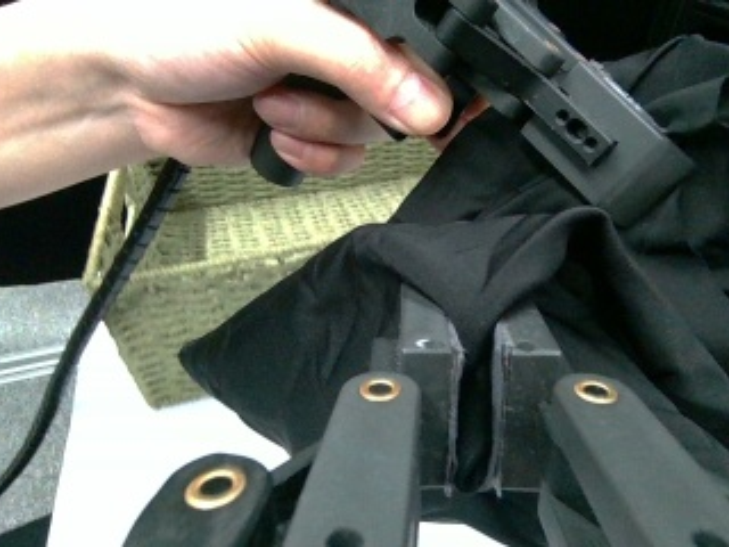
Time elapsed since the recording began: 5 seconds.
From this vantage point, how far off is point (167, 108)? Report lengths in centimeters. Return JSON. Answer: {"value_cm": 19}
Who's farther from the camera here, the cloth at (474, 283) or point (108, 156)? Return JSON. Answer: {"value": "point (108, 156)"}
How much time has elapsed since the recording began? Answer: 5 seconds.
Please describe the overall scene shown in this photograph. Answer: A dark gripper in the foreground holds a fold of black fabric between its jaws. A person's hand grasps another dark device with a handle above the fabric, and a pale green woven basket stands behind it on a white surface. A black cable hangs down on the left side.
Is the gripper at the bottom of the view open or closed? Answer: The gripper is nearly closed, with only a narrow gap between its jaws.
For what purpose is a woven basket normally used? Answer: Storing or carrying items.
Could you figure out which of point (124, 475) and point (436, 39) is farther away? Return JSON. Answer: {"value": "point (124, 475)"}
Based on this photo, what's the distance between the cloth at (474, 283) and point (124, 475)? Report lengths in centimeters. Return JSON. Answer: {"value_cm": 33}
